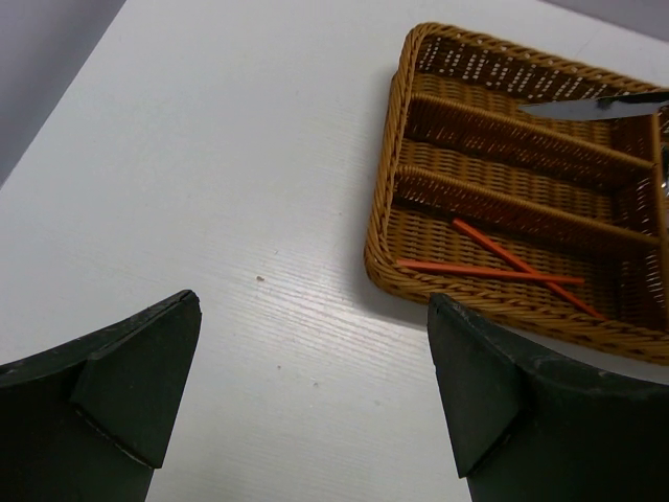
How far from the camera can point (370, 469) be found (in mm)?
331

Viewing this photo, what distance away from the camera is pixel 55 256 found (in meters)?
0.357

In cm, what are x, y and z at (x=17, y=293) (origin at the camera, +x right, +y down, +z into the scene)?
(-26.2, 3.2, 34.3)

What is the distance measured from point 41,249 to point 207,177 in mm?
159

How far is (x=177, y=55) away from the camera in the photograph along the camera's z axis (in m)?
0.446

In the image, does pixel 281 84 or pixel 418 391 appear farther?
pixel 281 84

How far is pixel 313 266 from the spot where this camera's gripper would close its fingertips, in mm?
234

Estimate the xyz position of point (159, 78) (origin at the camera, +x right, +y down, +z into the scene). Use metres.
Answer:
(-0.178, -0.187, 0.433)

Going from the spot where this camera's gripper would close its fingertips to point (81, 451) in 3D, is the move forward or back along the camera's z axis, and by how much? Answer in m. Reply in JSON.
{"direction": "back", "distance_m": 0.070}

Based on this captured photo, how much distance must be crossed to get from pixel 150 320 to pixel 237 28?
1.498 feet

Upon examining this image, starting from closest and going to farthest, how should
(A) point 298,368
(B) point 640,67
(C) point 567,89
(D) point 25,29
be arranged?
(A) point 298,368
(D) point 25,29
(C) point 567,89
(B) point 640,67

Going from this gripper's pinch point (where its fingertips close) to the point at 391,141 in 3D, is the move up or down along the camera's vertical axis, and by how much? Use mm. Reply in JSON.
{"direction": "up", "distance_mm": 118}

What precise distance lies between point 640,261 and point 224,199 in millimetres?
404

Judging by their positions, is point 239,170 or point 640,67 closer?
point 239,170

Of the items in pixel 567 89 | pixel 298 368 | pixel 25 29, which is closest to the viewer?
pixel 298 368

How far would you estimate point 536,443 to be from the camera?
71 millimetres

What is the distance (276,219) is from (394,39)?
0.917 feet

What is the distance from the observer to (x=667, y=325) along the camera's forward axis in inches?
13.54

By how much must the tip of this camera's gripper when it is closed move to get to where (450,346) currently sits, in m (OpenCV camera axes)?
(0.042, 0.010, -0.029)

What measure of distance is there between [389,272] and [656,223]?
0.271m

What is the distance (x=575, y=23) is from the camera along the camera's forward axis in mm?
546

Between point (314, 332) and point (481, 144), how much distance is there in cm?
26.1

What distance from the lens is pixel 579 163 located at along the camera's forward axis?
1.379ft

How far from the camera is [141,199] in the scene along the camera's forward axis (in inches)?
15.15

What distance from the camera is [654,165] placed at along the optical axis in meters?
0.400

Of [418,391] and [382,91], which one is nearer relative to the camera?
[418,391]

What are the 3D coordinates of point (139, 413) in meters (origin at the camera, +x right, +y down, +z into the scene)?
(-0.047, 0.040, 0.103)
